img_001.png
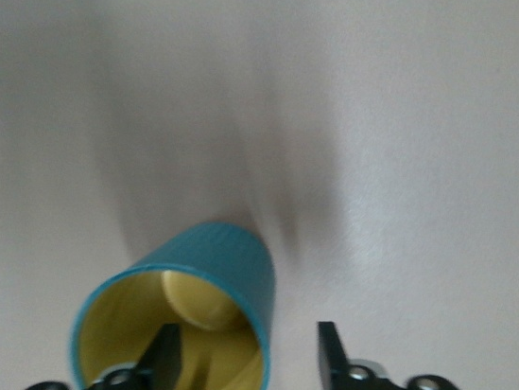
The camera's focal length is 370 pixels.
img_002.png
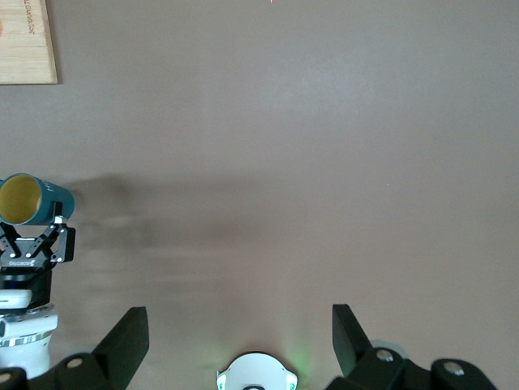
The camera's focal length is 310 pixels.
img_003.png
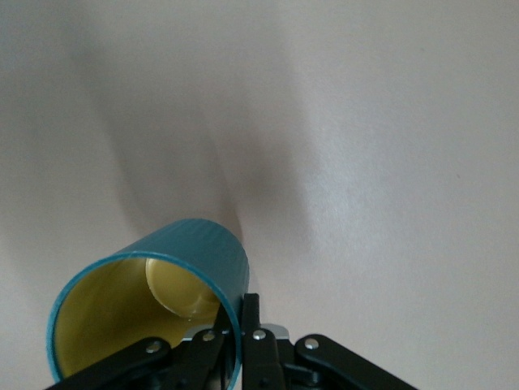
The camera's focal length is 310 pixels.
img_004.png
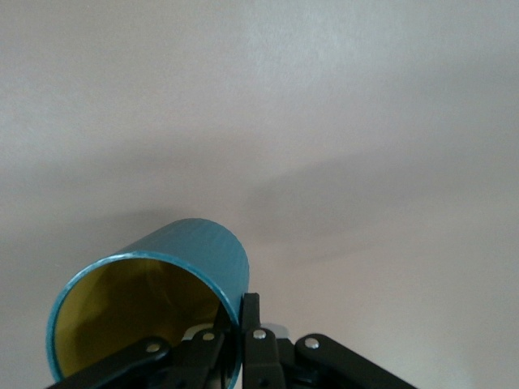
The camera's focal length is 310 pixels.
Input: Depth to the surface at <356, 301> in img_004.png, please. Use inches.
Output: Depth: 14.6in.
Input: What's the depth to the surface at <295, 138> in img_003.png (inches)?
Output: Its depth is about 9.0in.
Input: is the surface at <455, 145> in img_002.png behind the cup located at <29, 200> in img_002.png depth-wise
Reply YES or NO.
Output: YES
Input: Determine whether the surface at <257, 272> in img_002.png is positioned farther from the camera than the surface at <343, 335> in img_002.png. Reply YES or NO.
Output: YES
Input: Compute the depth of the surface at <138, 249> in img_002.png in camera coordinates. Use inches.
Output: Approximately 26.5in.
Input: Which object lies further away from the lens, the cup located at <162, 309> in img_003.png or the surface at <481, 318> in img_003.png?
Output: Farther: the surface at <481, 318> in img_003.png
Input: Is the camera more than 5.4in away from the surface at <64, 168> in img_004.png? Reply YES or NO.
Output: YES
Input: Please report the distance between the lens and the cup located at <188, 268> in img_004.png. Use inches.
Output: About 4.9in.
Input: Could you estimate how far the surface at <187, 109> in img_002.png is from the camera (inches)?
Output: It's 23.8in away.
